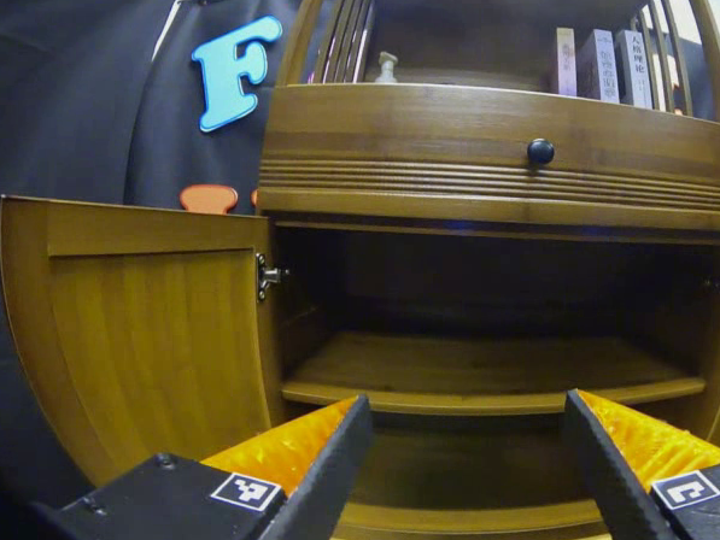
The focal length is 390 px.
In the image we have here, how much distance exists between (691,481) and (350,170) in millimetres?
351

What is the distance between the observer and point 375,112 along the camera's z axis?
34.5 cm

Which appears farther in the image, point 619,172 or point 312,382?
point 312,382

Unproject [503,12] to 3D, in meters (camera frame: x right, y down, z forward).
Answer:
(0.257, -0.615, 0.599)

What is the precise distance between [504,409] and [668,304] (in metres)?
0.316

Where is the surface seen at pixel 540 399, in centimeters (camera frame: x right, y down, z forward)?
(18.2, 16.5, 36.1)

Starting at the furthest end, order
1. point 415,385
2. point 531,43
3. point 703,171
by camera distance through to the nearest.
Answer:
point 531,43 → point 415,385 → point 703,171

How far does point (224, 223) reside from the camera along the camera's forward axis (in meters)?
0.315

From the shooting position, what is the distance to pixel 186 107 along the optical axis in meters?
0.852

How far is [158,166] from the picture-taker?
844 millimetres

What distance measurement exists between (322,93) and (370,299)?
0.448 metres

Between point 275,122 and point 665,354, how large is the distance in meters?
0.608

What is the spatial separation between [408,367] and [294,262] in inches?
8.35

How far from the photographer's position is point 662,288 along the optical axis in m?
0.446

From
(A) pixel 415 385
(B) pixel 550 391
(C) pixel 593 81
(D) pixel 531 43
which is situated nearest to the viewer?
(B) pixel 550 391

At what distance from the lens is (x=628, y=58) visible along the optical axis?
1.515ft

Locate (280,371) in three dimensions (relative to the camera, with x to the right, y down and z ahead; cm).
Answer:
(-9.8, 13.3, 43.1)

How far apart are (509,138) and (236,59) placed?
2.851 ft

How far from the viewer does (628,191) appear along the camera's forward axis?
0.975 feet

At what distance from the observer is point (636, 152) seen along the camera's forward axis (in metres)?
0.292

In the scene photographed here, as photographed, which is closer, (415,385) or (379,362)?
(415,385)

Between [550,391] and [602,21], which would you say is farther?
[602,21]

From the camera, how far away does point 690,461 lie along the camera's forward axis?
0.207 ft
